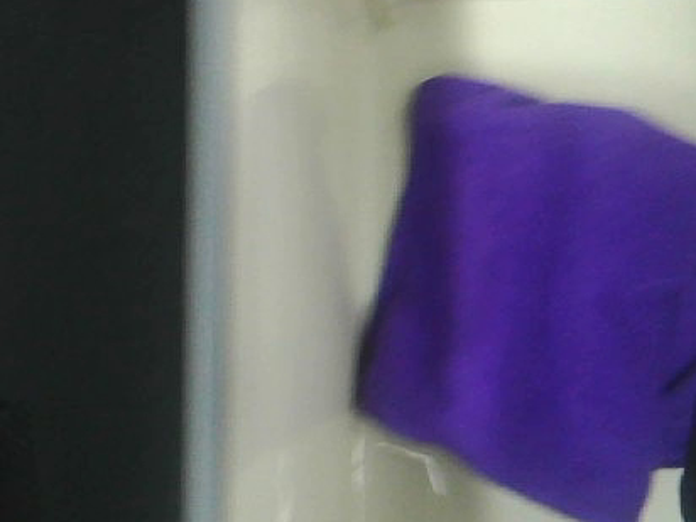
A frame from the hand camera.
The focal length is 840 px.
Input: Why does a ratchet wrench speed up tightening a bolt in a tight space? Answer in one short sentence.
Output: It can swing back without turning the bolt, so it needn't be lifted off and refitted.
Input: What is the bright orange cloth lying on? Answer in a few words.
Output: The cloth is purple, on a pale surface.
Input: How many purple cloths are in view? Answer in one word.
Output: One
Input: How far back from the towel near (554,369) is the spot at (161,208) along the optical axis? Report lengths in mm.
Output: Approx. 72 mm
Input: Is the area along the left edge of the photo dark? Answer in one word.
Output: Yes
